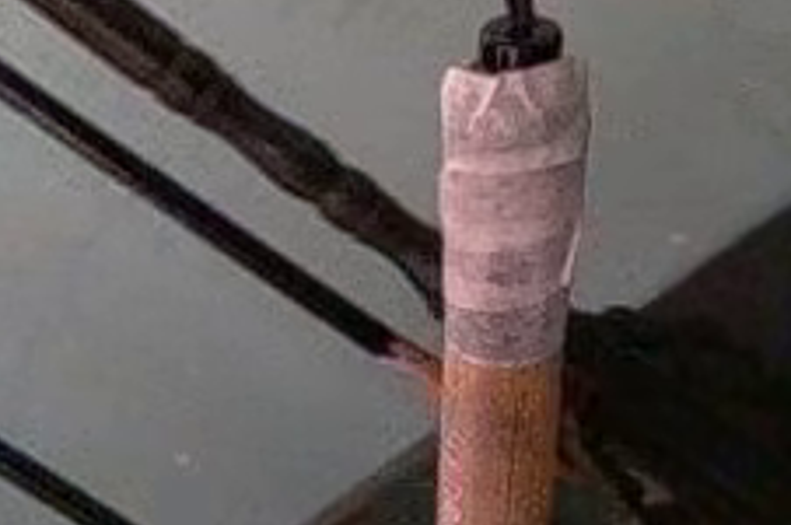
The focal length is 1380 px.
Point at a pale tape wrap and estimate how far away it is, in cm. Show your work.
Position in the image: (516, 127)
Edges: (442, 211), (582, 211)
Span in pixels = 582 - 442 = 140 px
Real span ~ 1.4 cm
Depth = focal length * real span / span in pixels = 1380 * 1.4 / 140 = 13.8 cm
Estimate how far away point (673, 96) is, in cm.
46.2
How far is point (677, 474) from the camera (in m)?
0.288
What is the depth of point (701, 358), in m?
0.313
